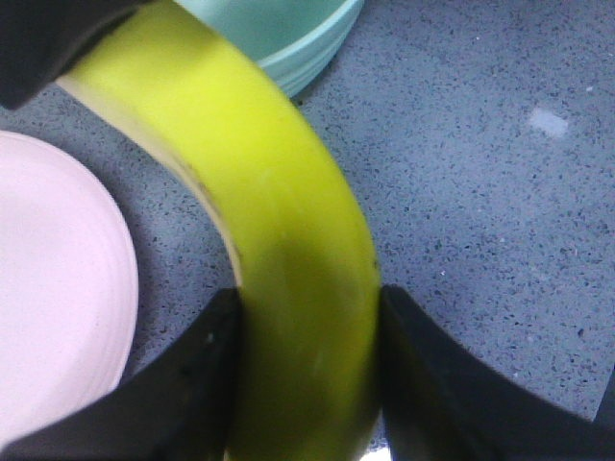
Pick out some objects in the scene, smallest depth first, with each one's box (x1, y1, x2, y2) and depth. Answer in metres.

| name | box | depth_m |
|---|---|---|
| mint green bowl | [176, 0, 364, 96] | 0.193 |
| pink plate | [0, 132, 138, 449] | 0.247 |

